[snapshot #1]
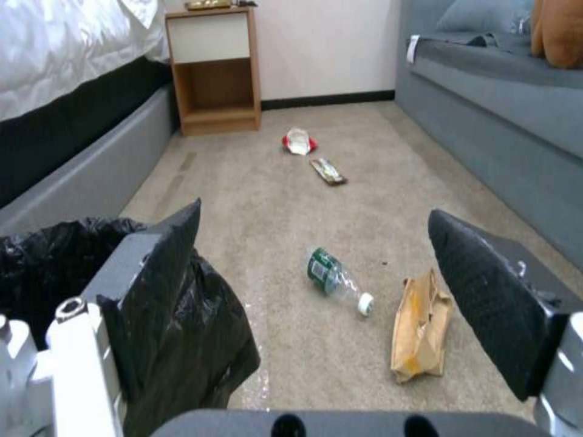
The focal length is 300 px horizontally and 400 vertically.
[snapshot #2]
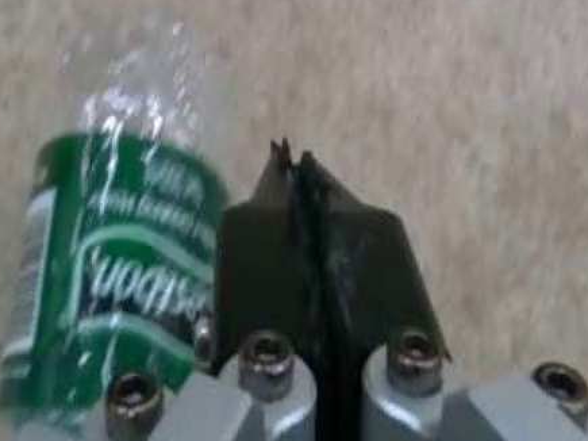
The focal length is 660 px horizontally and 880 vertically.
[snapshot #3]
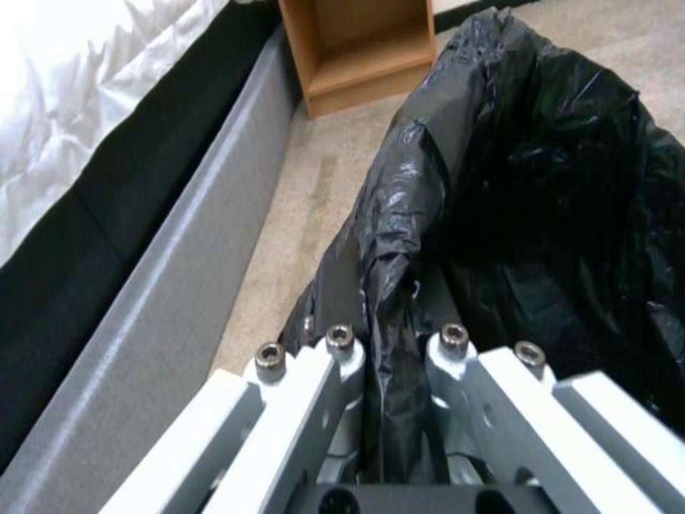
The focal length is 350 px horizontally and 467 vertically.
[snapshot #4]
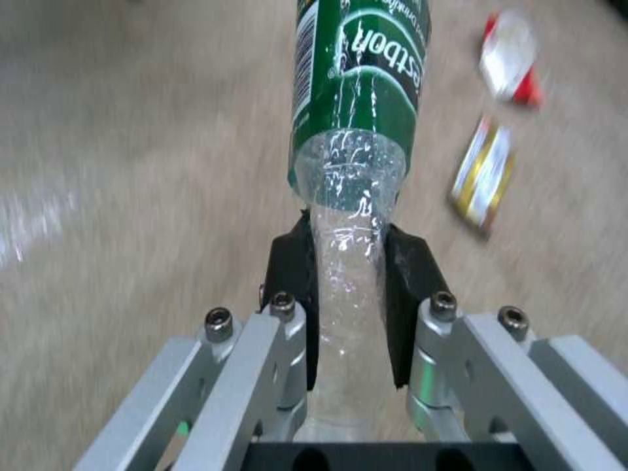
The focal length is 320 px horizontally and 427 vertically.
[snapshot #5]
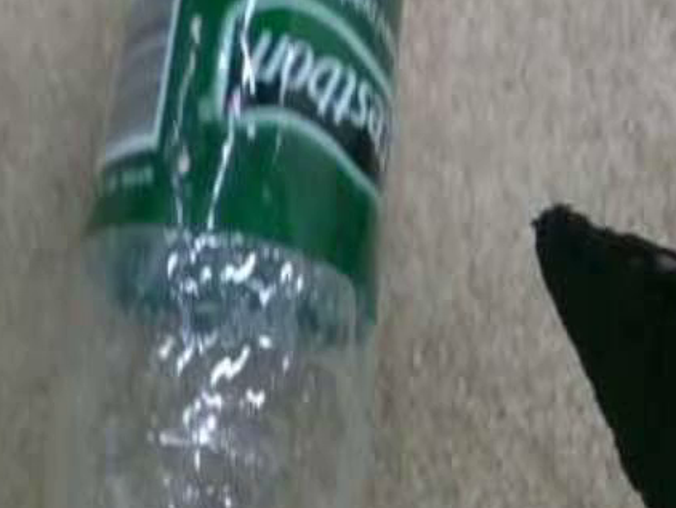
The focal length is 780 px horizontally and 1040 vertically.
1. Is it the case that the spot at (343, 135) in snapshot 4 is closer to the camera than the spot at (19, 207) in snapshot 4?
yes
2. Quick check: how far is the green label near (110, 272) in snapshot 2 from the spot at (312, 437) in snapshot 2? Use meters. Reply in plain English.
About 0.08 metres.
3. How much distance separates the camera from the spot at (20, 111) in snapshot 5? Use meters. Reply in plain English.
0.18 metres.
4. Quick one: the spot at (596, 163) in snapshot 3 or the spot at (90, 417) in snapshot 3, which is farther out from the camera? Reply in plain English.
The spot at (90, 417) in snapshot 3, I'd say.
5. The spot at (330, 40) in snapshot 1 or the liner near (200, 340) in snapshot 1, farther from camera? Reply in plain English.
That's the spot at (330, 40) in snapshot 1.
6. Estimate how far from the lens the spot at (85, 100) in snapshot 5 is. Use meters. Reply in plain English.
About 0.18 metres.
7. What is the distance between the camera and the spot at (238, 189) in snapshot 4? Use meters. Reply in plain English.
0.40 metres or so.
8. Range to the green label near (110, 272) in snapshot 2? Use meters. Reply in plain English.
Around 0.15 metres.
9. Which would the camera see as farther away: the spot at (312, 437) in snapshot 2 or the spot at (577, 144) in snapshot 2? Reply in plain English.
The more distant is the spot at (577, 144) in snapshot 2.
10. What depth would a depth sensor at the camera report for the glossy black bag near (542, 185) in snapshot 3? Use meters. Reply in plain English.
0.17 metres, roughly.
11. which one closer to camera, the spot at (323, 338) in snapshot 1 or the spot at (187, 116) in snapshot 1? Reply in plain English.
The nearer one is the spot at (323, 338) in snapshot 1.
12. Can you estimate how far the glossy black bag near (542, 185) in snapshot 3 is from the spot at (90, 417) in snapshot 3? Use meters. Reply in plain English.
Estimated: 0.49 metres.
